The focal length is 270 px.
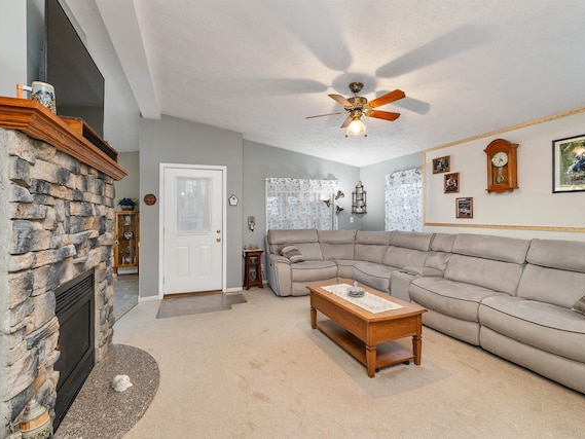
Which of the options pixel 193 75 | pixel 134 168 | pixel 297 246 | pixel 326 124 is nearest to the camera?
pixel 193 75

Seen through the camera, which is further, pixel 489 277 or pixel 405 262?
pixel 405 262

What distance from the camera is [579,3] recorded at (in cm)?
163

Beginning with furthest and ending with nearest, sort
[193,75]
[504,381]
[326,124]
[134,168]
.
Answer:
[134,168] > [326,124] > [193,75] > [504,381]

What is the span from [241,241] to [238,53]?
9.57 feet

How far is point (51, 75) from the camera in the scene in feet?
4.98

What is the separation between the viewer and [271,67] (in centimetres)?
258

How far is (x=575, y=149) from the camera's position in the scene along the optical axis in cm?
281

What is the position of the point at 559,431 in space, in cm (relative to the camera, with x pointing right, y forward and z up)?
(158, 165, -126)

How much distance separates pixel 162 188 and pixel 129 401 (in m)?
3.08

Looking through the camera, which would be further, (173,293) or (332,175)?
(332,175)

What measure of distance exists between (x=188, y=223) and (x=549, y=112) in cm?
476

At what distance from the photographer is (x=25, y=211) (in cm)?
117

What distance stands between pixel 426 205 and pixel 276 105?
2.84 m

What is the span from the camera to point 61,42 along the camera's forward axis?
1594 mm

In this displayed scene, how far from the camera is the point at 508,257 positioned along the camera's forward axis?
3.04 m

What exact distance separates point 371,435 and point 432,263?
2.72 meters

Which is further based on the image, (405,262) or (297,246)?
(297,246)

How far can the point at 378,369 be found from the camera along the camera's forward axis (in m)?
2.27

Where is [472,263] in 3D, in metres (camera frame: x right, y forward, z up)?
(2.16, 3.32, -0.53)

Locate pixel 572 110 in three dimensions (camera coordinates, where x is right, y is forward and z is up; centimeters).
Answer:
(280, 279, 109)

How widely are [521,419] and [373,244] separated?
3297mm

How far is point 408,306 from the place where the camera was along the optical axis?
2.43 metres
